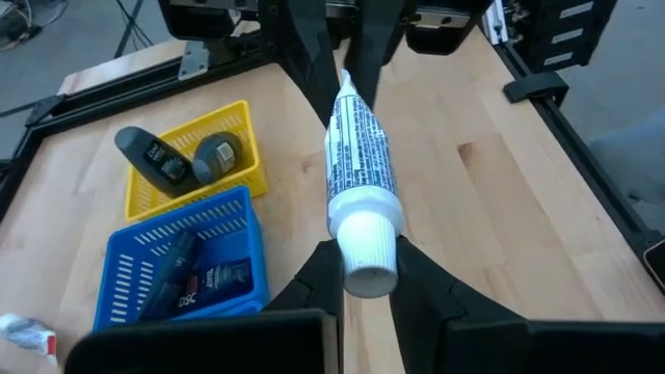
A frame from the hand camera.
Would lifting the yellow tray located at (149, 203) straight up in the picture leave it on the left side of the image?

Yes.

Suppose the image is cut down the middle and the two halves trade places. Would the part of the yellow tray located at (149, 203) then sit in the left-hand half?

No.

